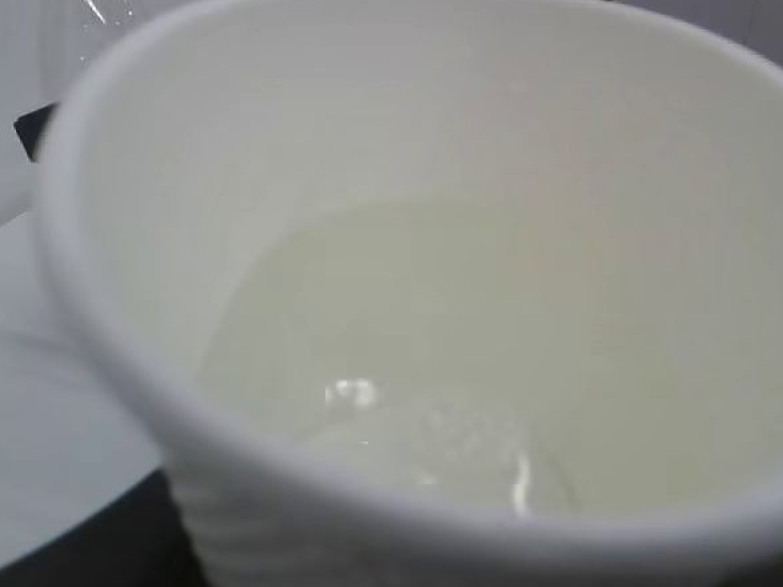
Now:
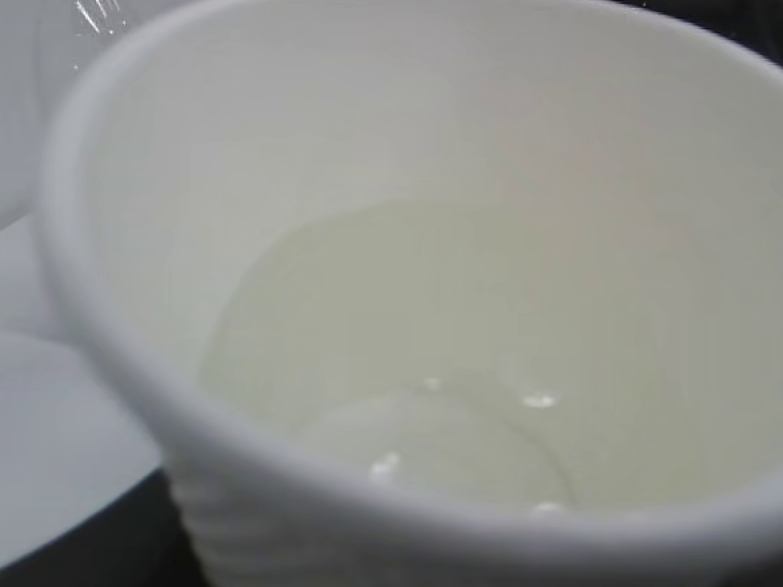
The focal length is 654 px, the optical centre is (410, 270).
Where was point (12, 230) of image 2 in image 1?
[15, 224]
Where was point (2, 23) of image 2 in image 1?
[4, 16]
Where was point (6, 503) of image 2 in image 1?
[8, 497]
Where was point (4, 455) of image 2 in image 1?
[7, 449]
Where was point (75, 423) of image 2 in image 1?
[78, 417]
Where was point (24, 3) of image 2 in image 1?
out of view
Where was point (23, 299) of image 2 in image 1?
[26, 293]
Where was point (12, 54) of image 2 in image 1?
[15, 47]
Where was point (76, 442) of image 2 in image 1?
[79, 436]
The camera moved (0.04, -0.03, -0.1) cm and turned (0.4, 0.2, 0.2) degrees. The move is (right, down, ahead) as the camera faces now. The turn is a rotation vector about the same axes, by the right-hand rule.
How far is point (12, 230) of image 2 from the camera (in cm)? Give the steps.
Match in image 1: (15, 224)
Lens distortion: small
With the camera's turn undone = (15, 224) rotated by (-0.4, -0.2, -0.2) degrees = (12, 230)
Shift in x = 12 - 12 = 0 px, too small to triangulate
Estimated depth ~ 50.8 cm
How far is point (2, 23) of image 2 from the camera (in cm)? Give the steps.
Match in image 1: (4, 16)
Lens distortion: small
With the camera's turn undone = (4, 16) rotated by (-0.4, -0.2, -0.2) degrees = (1, 22)
Shift in x = 1 - 2 = -1 px, too small to triangulate
Estimated depth ~ 48.5 cm
